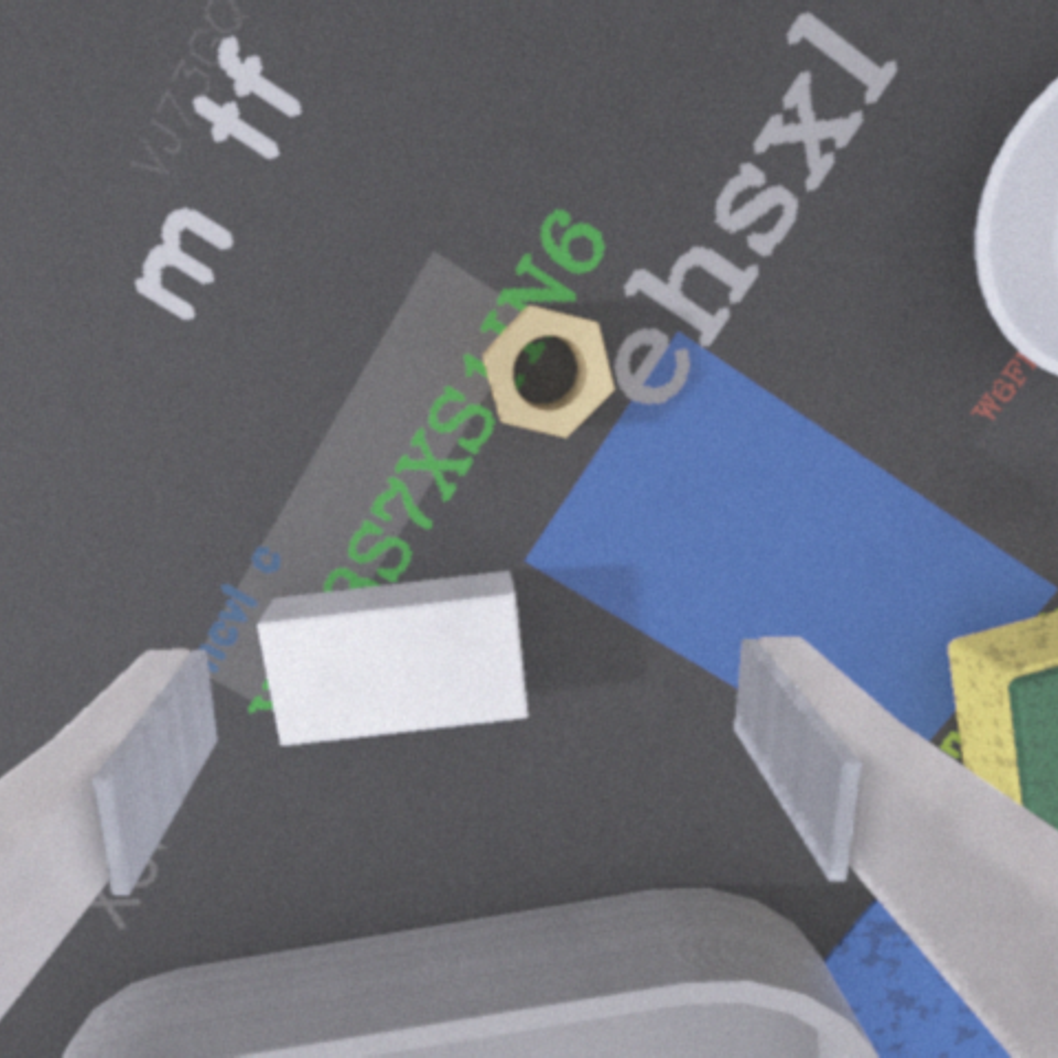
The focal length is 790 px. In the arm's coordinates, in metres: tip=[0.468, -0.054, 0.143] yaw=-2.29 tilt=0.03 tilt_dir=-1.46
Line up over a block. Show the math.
Block: at (393, 657)
Where the gripper would land: (464, 526)
Error right in the picture: about -0.022 m
Error up in the picture: about -0.033 m
Picture right, in the arm's axes = (cos(yaw), sin(yaw)) = (cos(-2.29), sin(-2.29)) = (-0.659, -0.752)
Picture up, in the arm's axes = (-sin(yaw), cos(yaw)) = (0.752, -0.659)
Move = error right * picture right + error up * picture up = -0.022 * (-0.659, -0.752) + (-0.033) * (0.752, -0.659) = (-0.010, 0.038) m
New position = tip + move = (0.468, -0.054) + (-0.010, 0.038) = (0.458, -0.016) m
Distance to move = sqrt((-0.010)^2 + 0.038^2) = 0.039 m
Lined up to begin with (within 0.02 m)? 0.039 >= 0.02, so no
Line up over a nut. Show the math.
Nut: at (585, 382)
Where the gripper would land: (464, 526)
Error right in the picture: about 0.035 m
Error up in the picture: about 0.045 m
Picture right, in the arm's axes = (cos(yaw), sin(yaw)) = (cos(-2.29), sin(-2.29)) = (-0.659, -0.752)
Picture up, in the arm's axes = (-sin(yaw), cos(yaw)) = (0.752, -0.659)
Move = error right * picture right + error up * picture up = 0.035 * (-0.659, -0.752) + 0.045 * (0.752, -0.659) = (0.011, -0.056) m
New position = tip + move = (0.468, -0.054) + (0.011, -0.056) = (0.479, -0.110) m
Distance to move = sqrt(0.011^2 + (-0.056)^2) = 0.057 m
Lined up to begin with (within 0.02 m)? 0.057 >= 0.02, so no
